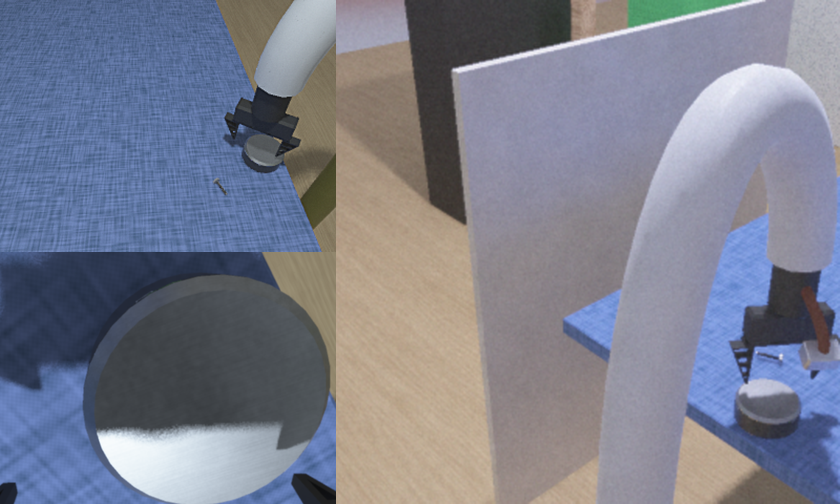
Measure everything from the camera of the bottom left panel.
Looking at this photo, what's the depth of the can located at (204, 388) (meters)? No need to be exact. 0.10 meters
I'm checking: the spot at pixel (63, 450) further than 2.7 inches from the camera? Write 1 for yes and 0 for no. 1
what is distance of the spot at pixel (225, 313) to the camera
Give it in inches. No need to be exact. 4 inches
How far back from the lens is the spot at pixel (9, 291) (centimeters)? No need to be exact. 12 centimeters
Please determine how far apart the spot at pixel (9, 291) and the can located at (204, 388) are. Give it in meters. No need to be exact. 0.08 meters
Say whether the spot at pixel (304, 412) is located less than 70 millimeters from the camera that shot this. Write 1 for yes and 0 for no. 0
